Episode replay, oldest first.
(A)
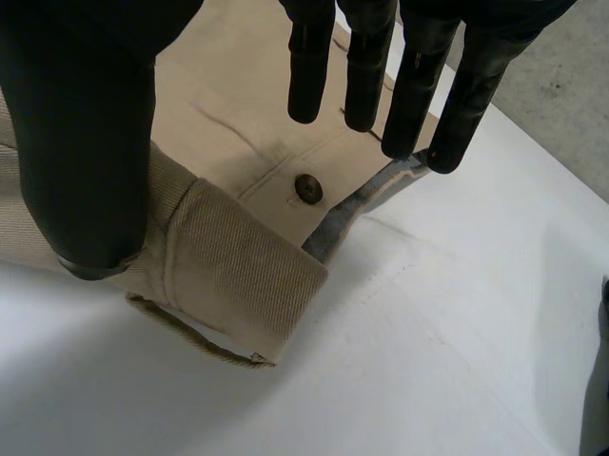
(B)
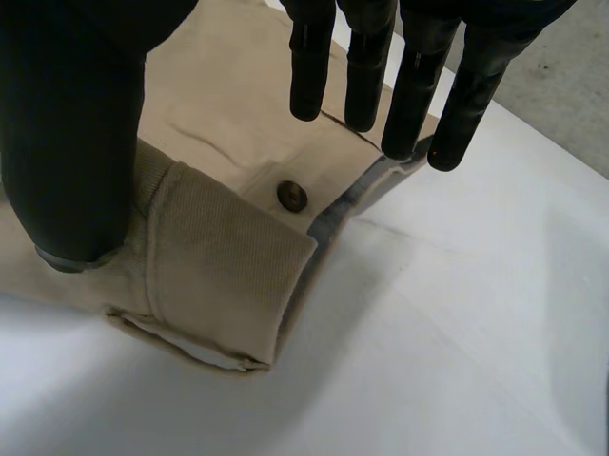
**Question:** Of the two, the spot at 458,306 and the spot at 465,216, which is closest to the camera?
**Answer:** The spot at 458,306

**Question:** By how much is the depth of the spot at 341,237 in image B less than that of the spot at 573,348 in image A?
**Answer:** 4.5 cm

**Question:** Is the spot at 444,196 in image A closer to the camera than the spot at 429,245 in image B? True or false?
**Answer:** False

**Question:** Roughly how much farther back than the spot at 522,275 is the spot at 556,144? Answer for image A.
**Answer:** Around 29.9 cm

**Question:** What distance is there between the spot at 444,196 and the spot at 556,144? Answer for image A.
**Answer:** Around 41.5 cm

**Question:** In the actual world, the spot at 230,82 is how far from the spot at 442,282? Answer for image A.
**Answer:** Around 20.0 cm

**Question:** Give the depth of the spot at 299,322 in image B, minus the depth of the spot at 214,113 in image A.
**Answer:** -6.3 cm

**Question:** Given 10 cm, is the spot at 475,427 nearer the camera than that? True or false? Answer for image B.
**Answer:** False

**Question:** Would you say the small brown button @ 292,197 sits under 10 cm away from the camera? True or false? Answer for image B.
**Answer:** False

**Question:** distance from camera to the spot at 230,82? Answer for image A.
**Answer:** Around 26.2 cm

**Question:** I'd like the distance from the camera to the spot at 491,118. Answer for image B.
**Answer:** Around 53.6 cm

